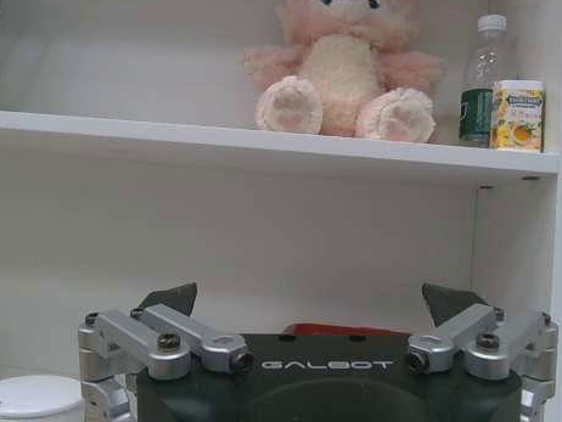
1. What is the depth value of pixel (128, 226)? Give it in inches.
Estimated at 28.5 inches.
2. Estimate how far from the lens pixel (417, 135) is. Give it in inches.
Roughly 19.0 inches.
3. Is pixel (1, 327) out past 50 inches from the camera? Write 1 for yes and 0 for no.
0
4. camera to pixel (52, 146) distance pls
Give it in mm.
Somewhere near 626 millimetres.
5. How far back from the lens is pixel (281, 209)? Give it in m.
Estimated at 0.704 metres.
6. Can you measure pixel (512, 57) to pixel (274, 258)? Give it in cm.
~41.0 centimetres
